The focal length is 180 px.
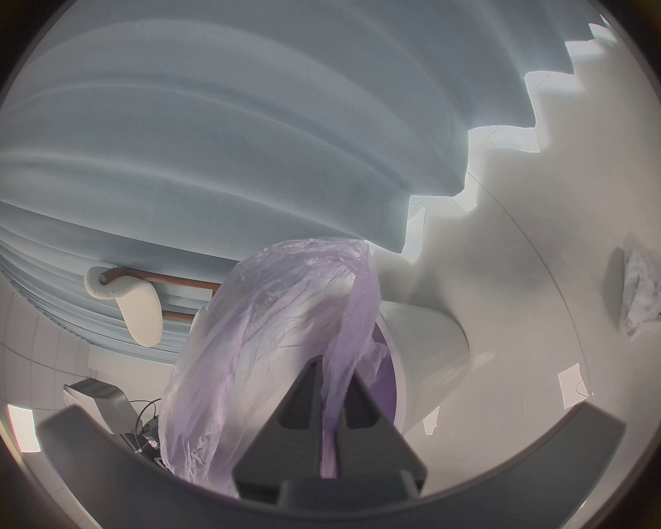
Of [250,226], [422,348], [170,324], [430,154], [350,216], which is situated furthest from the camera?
[170,324]

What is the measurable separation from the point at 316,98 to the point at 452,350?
0.364 metres

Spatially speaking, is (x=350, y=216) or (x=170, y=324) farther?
(x=170, y=324)

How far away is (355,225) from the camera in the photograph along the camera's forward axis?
0.316 meters

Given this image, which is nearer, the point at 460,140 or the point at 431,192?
the point at 460,140

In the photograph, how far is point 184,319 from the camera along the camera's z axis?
60.5 cm

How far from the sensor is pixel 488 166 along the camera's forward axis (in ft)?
0.859

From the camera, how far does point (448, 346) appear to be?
0.201 m

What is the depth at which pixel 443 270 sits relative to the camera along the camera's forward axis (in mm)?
332

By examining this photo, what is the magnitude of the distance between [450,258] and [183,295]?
0.820 meters

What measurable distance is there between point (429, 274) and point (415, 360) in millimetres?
262

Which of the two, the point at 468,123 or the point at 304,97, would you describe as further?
the point at 468,123

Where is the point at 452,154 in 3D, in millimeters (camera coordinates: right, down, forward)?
(198, -179, 236)

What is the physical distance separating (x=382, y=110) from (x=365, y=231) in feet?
0.650

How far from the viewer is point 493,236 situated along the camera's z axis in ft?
0.825

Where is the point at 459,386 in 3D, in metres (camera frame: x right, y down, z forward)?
(0.230, 0.217, 0.249)

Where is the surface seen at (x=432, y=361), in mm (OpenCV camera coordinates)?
(105, 100, 161)

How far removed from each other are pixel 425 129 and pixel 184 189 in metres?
0.434

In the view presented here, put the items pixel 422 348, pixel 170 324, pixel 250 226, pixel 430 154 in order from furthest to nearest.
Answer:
pixel 170 324 > pixel 250 226 > pixel 430 154 > pixel 422 348

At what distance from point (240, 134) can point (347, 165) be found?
176mm

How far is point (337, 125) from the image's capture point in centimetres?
22.1

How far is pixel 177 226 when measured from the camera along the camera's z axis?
307mm

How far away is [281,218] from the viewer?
0.411 metres
